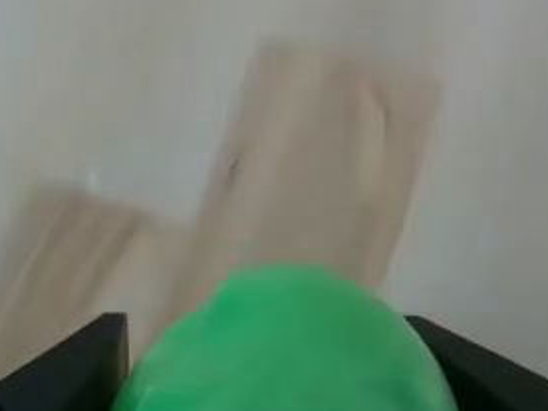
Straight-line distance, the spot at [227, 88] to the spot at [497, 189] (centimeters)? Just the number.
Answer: 6.4
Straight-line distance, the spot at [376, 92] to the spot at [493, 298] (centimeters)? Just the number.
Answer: 5.2
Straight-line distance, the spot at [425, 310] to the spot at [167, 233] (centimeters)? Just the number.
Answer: 5.8
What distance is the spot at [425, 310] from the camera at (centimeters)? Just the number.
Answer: 13.8
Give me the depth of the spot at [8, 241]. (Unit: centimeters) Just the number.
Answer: 14.6
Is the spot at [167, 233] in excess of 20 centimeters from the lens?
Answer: no
